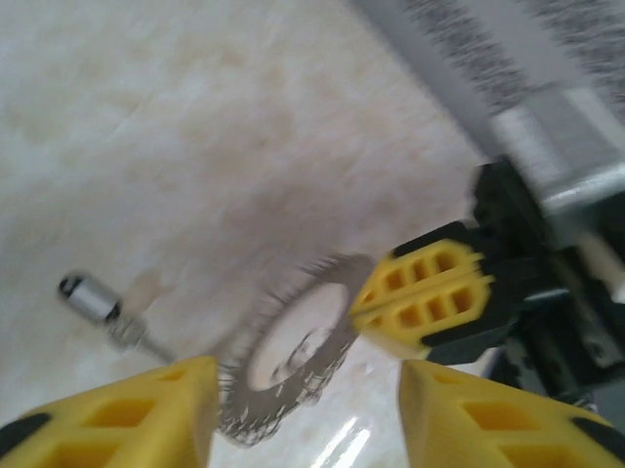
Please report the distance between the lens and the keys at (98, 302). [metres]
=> 0.287 metres
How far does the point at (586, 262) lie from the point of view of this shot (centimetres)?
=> 14.8 centimetres
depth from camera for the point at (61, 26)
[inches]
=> 15.2 inches
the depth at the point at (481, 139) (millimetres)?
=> 695 millimetres
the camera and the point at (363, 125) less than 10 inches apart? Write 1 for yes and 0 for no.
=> 0
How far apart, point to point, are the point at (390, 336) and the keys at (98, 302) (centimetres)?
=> 22.7 centimetres
